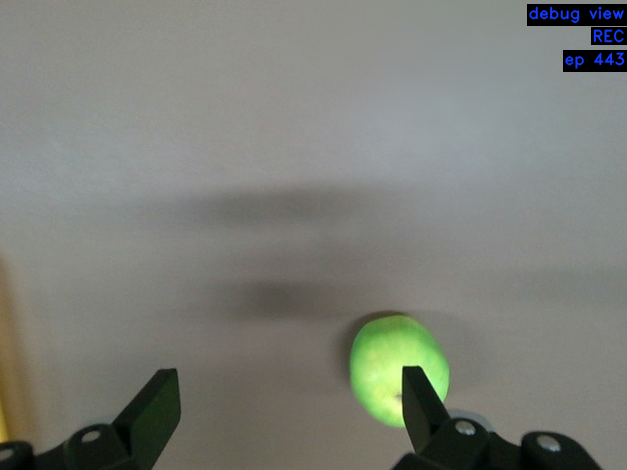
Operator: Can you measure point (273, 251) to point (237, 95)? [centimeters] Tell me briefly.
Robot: Best guess: 13.6cm.
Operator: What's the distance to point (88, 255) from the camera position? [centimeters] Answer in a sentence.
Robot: It's about 36.5cm away.
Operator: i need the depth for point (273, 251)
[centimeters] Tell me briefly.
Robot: Maybe 33.8cm.
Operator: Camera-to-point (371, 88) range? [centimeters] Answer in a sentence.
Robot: It's 30.3cm away.
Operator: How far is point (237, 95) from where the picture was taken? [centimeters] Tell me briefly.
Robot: Looks like 31.8cm.
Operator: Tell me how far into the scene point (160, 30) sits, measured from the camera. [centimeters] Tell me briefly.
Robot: 31.8cm.
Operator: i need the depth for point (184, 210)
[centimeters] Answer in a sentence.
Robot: It's 34.3cm away.
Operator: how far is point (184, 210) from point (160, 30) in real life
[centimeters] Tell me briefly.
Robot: Around 15.3cm, point to point.
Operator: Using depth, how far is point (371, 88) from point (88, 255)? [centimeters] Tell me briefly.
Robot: Straight line: 30.4cm.
